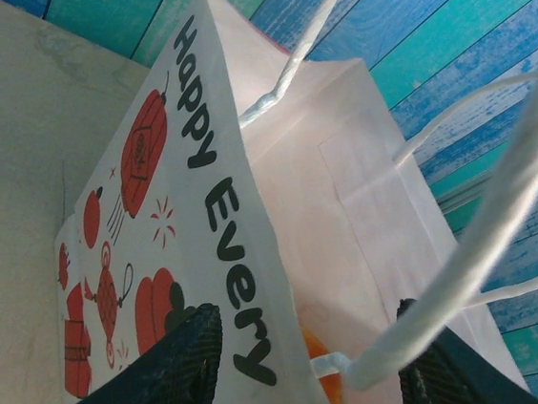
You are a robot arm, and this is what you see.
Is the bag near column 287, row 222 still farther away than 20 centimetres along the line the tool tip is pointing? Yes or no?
no

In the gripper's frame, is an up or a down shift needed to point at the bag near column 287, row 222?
It's down.

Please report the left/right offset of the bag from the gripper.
For the bag: 1.5 centimetres to the left.

